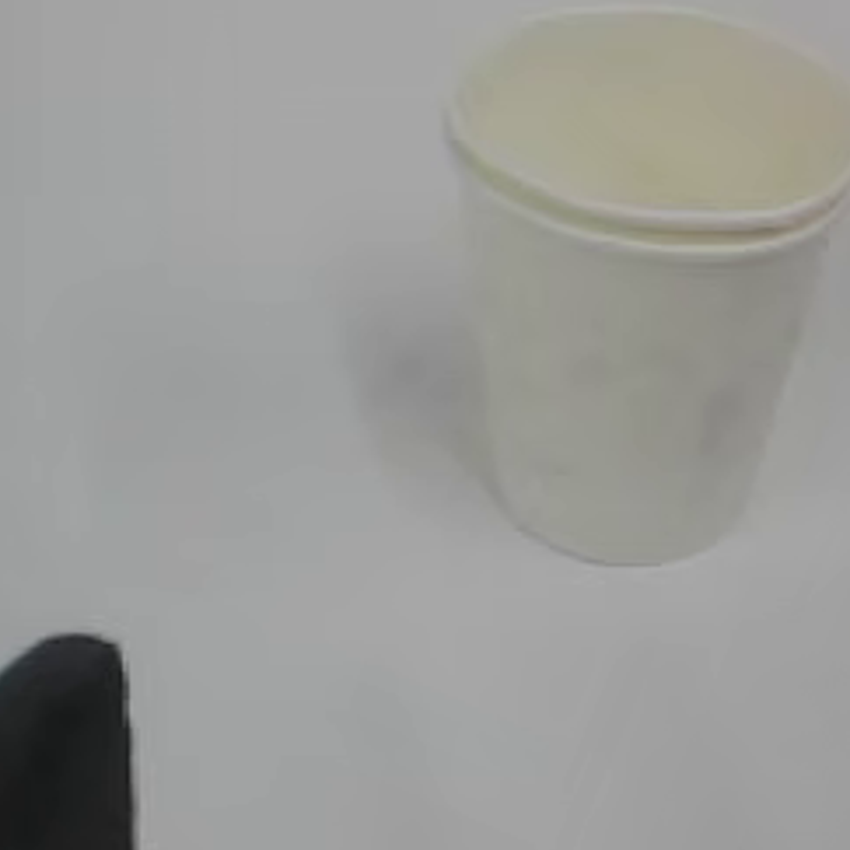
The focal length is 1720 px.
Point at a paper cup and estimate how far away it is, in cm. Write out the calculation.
Pixel: (655, 155)
Edges: (523, 525), (695, 15)
Size in the image = √((695 - 523)² + (525 - 15)²) = 538 px
Actual size ≈ 10.4 cm
Depth = focal length × actual size / size in the image = 1720 × 10.4 / 538 = 33.2 cm
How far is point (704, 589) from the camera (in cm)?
32.8
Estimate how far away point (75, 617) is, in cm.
31.7
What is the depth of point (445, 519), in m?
0.340
